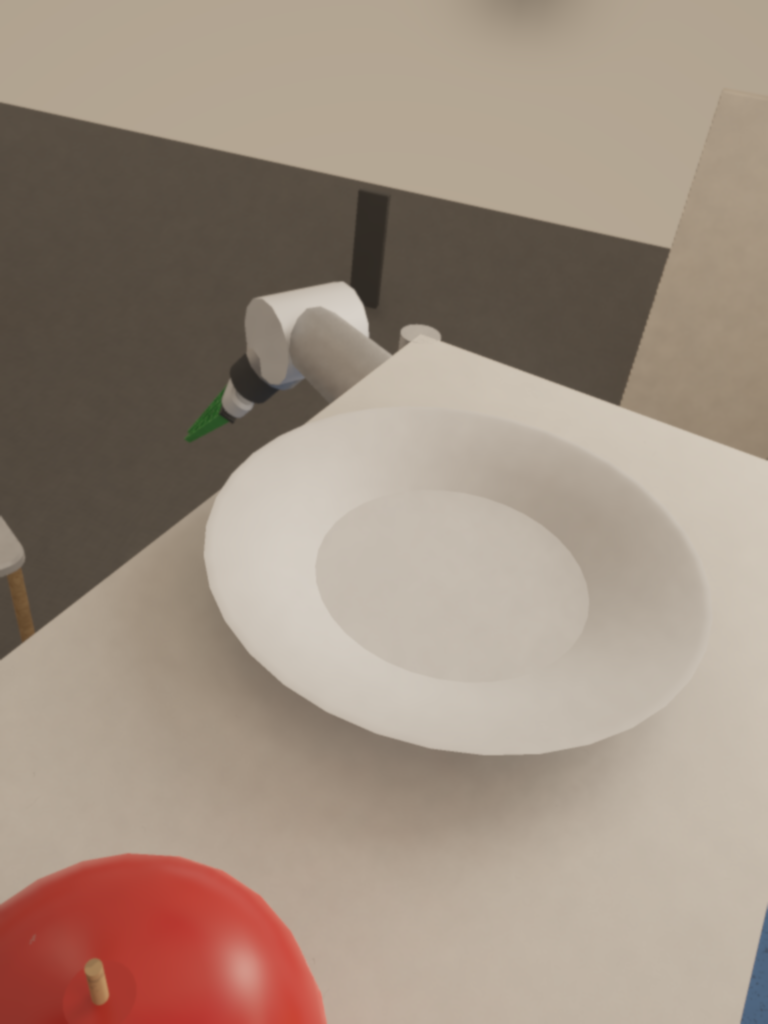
Query: In terms of distance to the camera, which is greater: the surface at (352, 537) or the surface at (431, 214)?
Result: surface at (431, 214)
Query: In terms of distance to the camera, which is greater: the surface at (199, 179) or the plate at (458, 580)?
Result: surface at (199, 179)
Query: In terms of distance to the camera, which is greater: the surface at (295, 381) or the surface at (270, 940)?
Result: surface at (295, 381)
Query: In terms of distance to the camera, which is greater: the surface at (525, 1002) or the surface at (703, 228)?
Result: surface at (703, 228)
Query: So how far is the plate at (458, 580) from the surface at (352, 537), in cm? Round it. Digits only.
Result: 4
